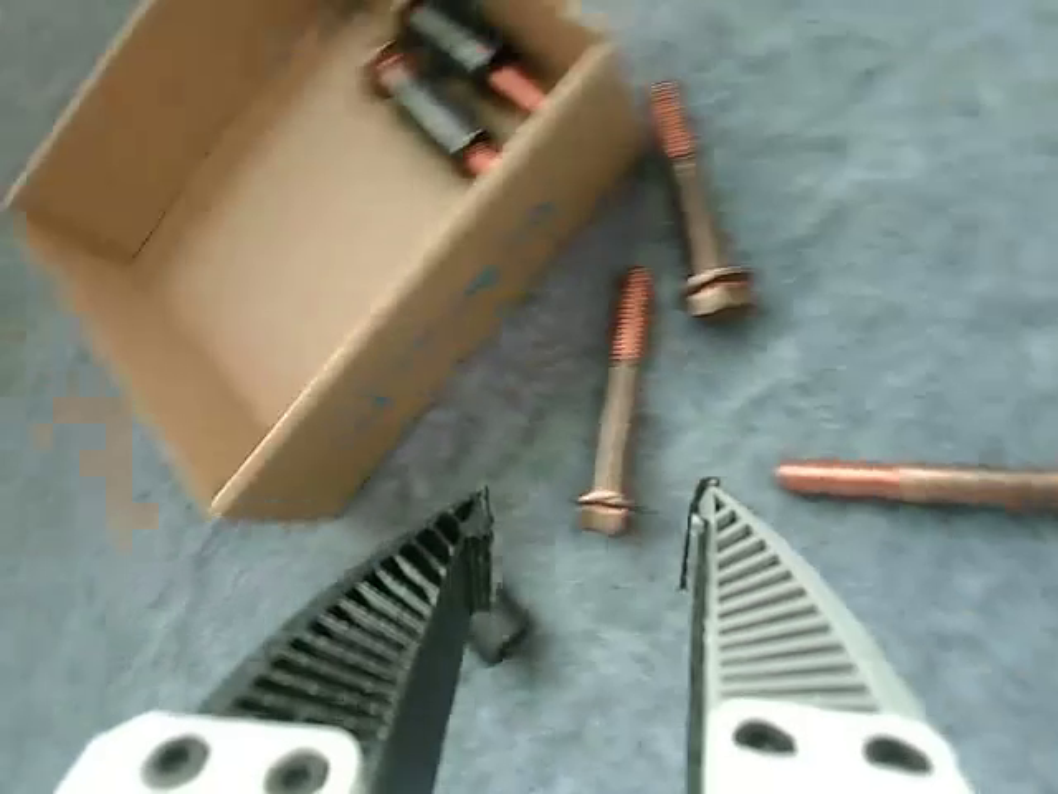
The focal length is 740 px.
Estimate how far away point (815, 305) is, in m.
0.20
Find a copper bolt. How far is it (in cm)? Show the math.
Position in the image: (607, 505)
Endpoints: (600, 531), (651, 280)
Span in the image = √((651 − 600)² + (531 − 280)²) = 256 px
Physical span ≈ 7.2 cm
Distance = focal length × physical span ÷ span in the image = 740 × 7.2 ÷ 256 = 20.8 cm
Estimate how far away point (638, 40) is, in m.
0.23
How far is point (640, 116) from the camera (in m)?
0.22
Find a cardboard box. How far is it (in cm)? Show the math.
Position in the image: (281, 272)
Endpoints: (121, 33), (482, 338)
Span in the image = √((482 − 121)² + (338 − 33)²) = 473 px
Physical span ≈ 15.4 cm
Distance = focal length × physical span ÷ span in the image = 740 × 15.4 ÷ 473 = 24.1 cm
